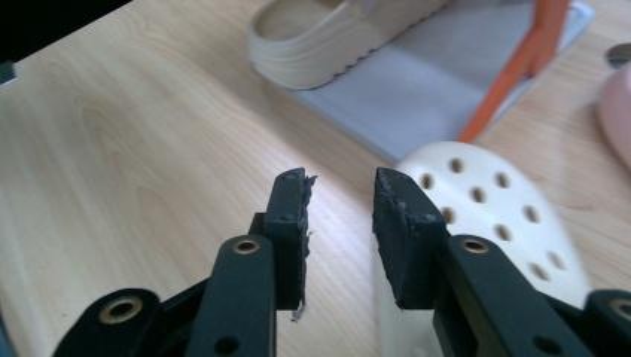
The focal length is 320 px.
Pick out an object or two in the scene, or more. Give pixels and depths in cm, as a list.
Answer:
- cream clog [328, 37]: 27.1 cm

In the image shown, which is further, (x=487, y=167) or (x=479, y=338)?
(x=487, y=167)

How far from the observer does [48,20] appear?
0.470 metres

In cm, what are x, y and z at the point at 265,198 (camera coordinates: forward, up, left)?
(25.8, -1.6, 3.9)

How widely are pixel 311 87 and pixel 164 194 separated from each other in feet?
0.527

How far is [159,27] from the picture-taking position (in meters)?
0.423

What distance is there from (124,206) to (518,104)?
0.347 meters

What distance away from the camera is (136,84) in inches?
14.32

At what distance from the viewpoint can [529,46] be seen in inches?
7.78

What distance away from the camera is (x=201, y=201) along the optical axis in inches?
10.46

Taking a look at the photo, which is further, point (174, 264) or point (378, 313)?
point (174, 264)

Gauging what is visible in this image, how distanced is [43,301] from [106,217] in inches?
2.79

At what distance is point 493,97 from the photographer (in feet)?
0.705

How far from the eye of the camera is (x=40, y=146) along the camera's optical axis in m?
0.330

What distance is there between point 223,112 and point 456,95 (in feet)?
0.704

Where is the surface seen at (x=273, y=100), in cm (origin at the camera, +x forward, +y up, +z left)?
(31.8, 7.6, 4.1)

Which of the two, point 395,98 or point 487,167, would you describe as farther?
point 395,98

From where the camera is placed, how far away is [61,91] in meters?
0.377
